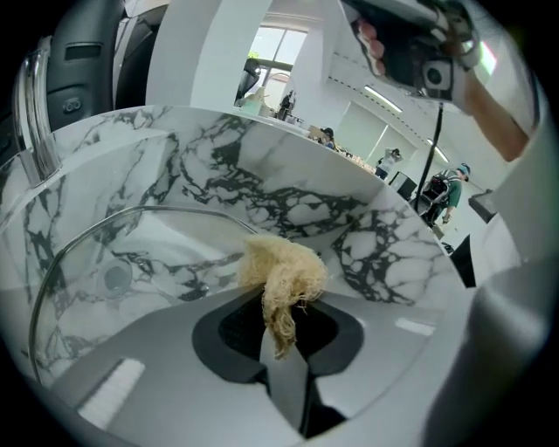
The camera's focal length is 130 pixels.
depth from camera for point <357, 113>
A: 3219 millimetres B: 4859 millimetres C: 1412 millimetres D: 2132 millimetres
A: 3219 millimetres
What distance separates point <347, 134> from point <348, 299>?
A: 10019 millimetres B: 5240 millimetres
B: 5240 millimetres
Need the closer of point <348, 299> and point <298, 162> to the camera.
A: point <348, 299> B: point <298, 162>
A: point <348, 299>
Is point <347, 134> nearer to the camera than point <224, 157>, or the other way round?
A: point <347, 134> B: point <224, 157>
B: point <224, 157>
Depth check: is point <383, 276> in front of point <204, 173> from the camera's point of view?
A: No B: Yes
B: Yes
Judging from the image, how far is point <204, 173> from point <224, 157>?
A: 209 millimetres B: 52 millimetres C: 420 millimetres D: 104 millimetres
B: 52 millimetres
How far do you reckon point <298, 162> is from point <383, 276>?
A: 227 millimetres B: 106 millimetres C: 155 millimetres
C: 155 millimetres
